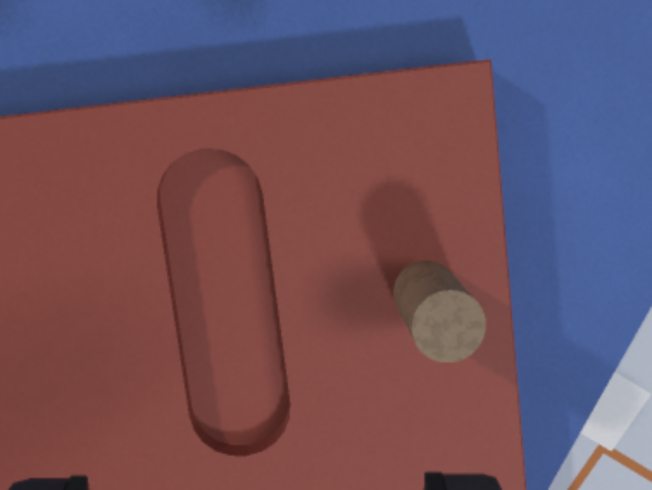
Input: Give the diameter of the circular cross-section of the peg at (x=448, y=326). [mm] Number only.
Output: 14
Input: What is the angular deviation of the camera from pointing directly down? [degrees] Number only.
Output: 11
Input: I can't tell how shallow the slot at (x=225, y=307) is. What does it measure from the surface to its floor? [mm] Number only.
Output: 6
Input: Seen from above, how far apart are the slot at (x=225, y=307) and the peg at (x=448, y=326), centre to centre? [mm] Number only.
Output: 43
